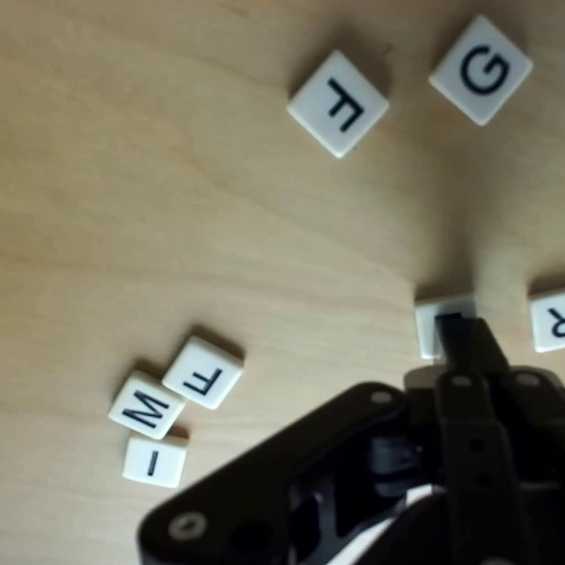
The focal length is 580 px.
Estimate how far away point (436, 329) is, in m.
0.17
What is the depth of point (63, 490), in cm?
19.6
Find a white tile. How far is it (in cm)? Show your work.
Location: (484, 67)
Edges: (453, 46), (510, 96)
Span in the image = sqrt((510 - 453)^2 + (96 - 46)^2) = 76 px
Real span ≈ 1.9 cm
Depth = focal length * real span / span in the image = 580 * 1.9 / 76 = 14.5 cm
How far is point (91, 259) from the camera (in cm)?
16.0
